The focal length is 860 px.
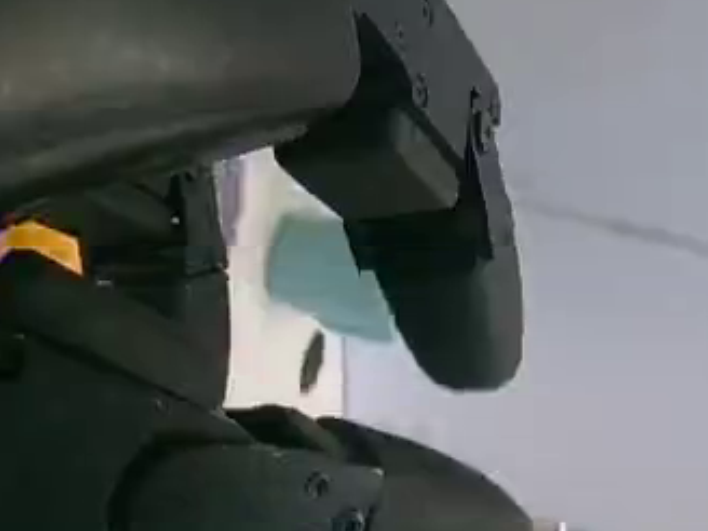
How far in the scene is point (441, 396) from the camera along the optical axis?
819 mm

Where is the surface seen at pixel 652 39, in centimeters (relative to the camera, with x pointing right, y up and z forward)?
(18.2, 13.7, 52.1)

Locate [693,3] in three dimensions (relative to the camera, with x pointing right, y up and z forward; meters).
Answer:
(0.197, 0.152, 0.497)

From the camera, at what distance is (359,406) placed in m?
0.893

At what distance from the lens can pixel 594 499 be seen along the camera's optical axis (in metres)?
0.801

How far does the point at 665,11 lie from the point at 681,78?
0.044 meters

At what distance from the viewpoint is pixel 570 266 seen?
0.655 m

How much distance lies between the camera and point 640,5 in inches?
20.16

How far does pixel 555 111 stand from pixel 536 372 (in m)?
0.253

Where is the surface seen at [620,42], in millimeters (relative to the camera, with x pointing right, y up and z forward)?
(165, 139, 532)

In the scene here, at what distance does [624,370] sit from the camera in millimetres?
688

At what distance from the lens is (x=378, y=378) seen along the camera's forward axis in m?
0.851

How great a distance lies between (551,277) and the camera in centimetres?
67.1

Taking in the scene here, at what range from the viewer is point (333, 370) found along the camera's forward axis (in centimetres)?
84.3

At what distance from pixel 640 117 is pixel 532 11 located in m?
0.098
